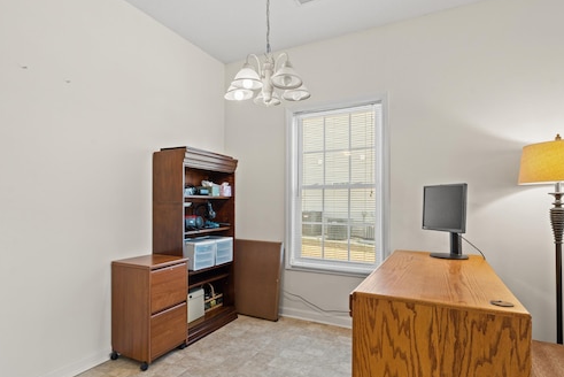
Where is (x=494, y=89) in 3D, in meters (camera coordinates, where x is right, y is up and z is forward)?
(1.77, 0.83, 2.88)

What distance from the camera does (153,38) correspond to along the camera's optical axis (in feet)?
10.1

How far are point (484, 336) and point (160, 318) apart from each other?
7.04 feet

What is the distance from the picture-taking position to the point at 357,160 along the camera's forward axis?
11.4 ft

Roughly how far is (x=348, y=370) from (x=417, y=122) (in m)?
2.21

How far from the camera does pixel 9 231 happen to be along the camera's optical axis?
6.50 ft

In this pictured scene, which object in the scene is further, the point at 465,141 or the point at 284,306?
the point at 284,306

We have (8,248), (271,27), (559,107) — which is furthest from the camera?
(271,27)

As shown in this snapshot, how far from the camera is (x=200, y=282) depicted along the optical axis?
3.32m

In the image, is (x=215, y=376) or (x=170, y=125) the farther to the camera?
(x=170, y=125)

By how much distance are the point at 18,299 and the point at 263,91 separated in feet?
6.73

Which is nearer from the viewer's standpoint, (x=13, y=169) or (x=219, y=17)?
(x=13, y=169)

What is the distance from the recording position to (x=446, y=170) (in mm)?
2998

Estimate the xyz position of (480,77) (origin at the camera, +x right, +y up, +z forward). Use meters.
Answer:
(1.69, 0.94, 2.93)

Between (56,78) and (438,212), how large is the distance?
9.66 feet

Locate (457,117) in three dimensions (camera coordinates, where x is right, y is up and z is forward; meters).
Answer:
(1.53, 0.61, 2.98)

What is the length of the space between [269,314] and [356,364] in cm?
228

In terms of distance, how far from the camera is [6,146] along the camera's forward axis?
78.0 inches

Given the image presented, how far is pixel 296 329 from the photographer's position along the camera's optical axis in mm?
3224

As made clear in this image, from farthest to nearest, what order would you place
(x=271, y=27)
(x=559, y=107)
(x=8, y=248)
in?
1. (x=271, y=27)
2. (x=559, y=107)
3. (x=8, y=248)

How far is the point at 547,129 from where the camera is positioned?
8.91 feet

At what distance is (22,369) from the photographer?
1997 mm

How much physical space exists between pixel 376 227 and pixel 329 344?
120cm
